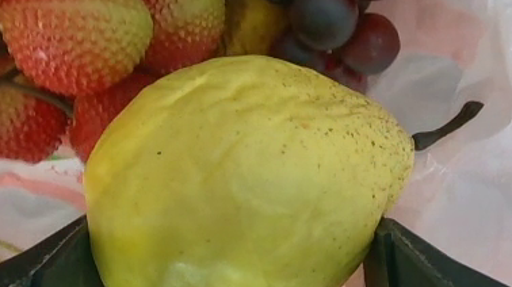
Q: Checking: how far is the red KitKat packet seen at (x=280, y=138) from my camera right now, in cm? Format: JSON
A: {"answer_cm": null}
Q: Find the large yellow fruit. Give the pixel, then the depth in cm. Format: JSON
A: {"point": [245, 194], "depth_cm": 11.0}
